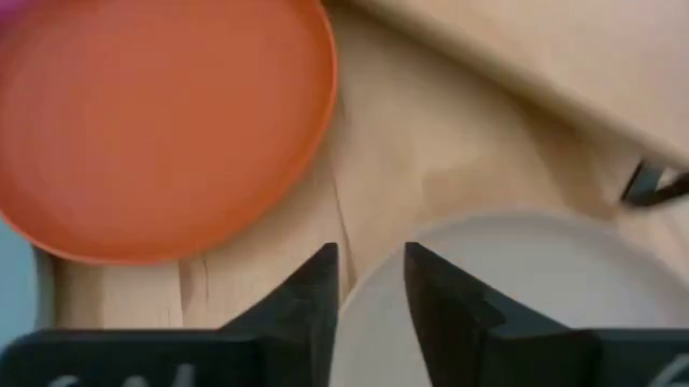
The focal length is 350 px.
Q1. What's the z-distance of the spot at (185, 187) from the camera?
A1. The depth is 193 mm.

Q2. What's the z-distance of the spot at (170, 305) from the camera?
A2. The depth is 181 mm.

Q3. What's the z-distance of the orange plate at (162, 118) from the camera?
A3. The depth is 209 mm.

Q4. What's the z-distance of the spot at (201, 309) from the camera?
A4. The depth is 180 mm.

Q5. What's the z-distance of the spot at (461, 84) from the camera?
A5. The depth is 208 mm.

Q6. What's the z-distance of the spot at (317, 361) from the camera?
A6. The depth is 67 mm.

